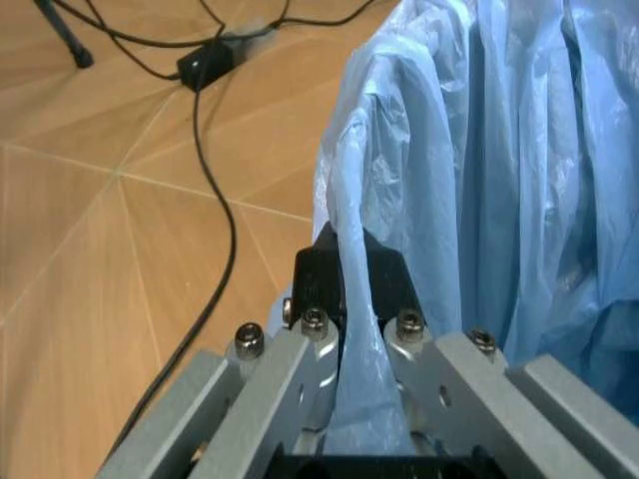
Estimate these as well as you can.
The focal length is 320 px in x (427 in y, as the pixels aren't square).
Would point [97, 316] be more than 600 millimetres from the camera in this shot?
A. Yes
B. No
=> B. No
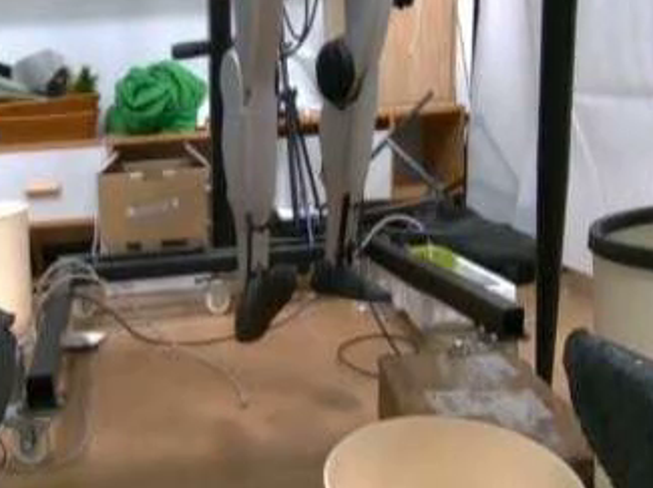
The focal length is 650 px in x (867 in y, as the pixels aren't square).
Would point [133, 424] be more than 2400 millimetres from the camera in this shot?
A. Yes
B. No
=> B. No
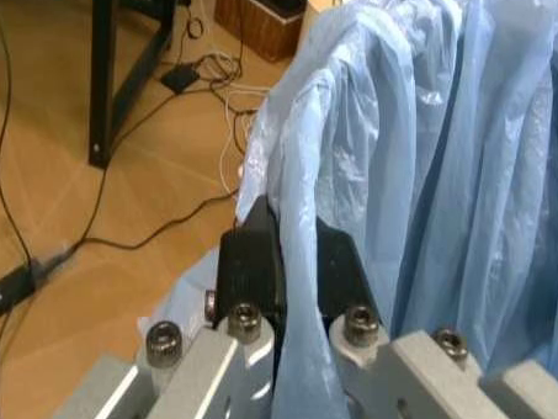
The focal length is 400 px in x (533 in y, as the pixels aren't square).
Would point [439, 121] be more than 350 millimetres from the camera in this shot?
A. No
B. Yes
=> A. No
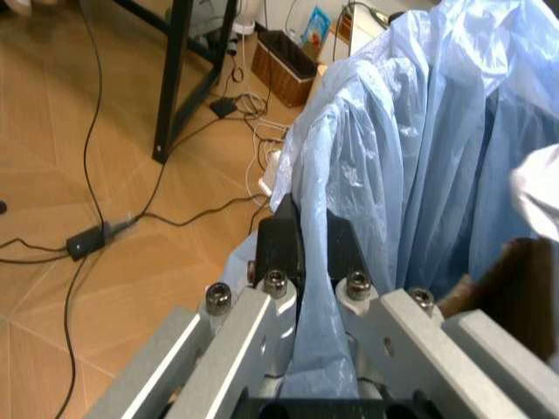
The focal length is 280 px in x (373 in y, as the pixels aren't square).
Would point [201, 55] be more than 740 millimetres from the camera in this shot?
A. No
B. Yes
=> B. Yes
